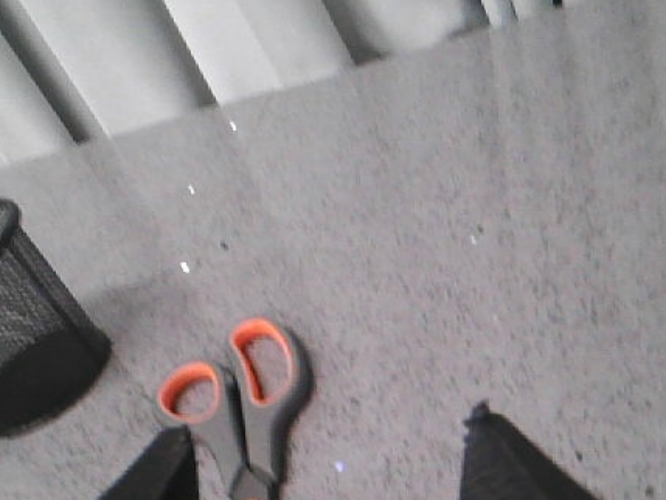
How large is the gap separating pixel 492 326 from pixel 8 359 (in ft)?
0.79

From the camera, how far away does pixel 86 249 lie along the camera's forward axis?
1.819 ft

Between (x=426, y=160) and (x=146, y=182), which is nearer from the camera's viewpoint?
(x=426, y=160)

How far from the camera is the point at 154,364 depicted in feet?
1.35

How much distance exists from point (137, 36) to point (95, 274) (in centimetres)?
24.5

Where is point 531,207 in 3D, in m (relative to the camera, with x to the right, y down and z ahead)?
(0.104, -0.022, 0.400)

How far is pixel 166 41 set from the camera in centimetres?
67.5

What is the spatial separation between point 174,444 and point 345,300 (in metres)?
0.29

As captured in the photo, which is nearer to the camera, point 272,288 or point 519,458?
point 519,458

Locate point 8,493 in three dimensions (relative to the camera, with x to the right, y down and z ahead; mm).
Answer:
(-158, 119, 370)

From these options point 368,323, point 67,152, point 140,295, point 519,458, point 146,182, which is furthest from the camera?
point 67,152

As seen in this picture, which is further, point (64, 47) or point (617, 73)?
point (64, 47)

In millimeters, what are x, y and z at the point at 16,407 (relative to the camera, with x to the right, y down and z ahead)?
(-165, 82, 395)

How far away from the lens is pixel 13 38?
0.70 meters

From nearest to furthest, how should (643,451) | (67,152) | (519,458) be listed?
1. (519,458)
2. (643,451)
3. (67,152)

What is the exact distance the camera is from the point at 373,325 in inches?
14.61

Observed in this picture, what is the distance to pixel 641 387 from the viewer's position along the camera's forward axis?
0.942ft

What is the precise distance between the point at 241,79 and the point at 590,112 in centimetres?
32.2

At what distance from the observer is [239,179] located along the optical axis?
1.804 feet

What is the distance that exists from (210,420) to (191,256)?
0.17 metres

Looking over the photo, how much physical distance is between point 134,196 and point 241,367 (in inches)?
10.59

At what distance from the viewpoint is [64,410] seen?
406mm

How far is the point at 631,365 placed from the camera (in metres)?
0.30
